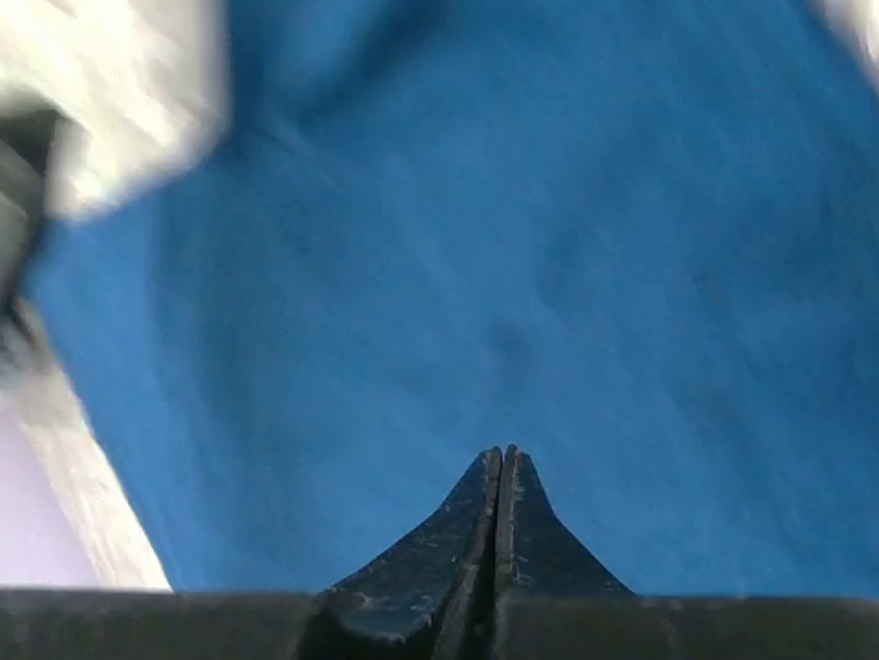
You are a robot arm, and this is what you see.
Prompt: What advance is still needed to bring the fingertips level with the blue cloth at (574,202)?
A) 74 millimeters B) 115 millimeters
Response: A

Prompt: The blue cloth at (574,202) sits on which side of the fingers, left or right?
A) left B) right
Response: B

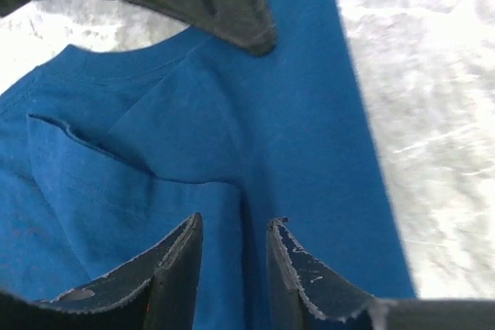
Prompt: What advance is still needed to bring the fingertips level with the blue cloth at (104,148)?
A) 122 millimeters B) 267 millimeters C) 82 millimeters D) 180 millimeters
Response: C

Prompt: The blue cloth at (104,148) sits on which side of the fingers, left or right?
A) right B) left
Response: B

